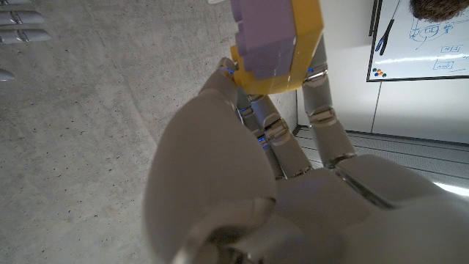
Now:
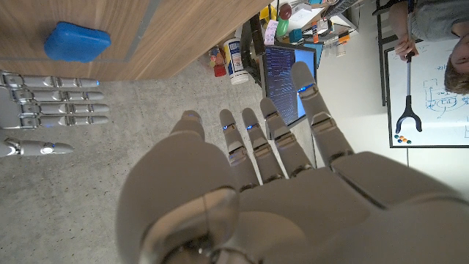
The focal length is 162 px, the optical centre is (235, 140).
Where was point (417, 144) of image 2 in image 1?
[391, 78]
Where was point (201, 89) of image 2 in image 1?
[171, 9]
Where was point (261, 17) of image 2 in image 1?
out of view
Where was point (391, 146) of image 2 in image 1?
[368, 80]
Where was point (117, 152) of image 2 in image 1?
[83, 89]
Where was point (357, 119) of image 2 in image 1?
[342, 52]
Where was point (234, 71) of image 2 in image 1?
out of view
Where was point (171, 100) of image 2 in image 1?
[135, 23]
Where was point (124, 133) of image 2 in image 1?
[86, 65]
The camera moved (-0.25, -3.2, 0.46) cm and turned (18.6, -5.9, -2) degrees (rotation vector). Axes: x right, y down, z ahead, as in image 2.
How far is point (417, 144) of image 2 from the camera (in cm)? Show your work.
In image 1: (391, 78)
Lens distortion: small, but non-square pixels can throw off triangulation
Depth by eye ≈ 137.7 cm
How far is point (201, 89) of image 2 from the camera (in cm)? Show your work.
In image 1: (171, 9)
Lens distortion: small, but non-square pixels can throw off triangulation
Depth by eye ≈ 100.0 cm
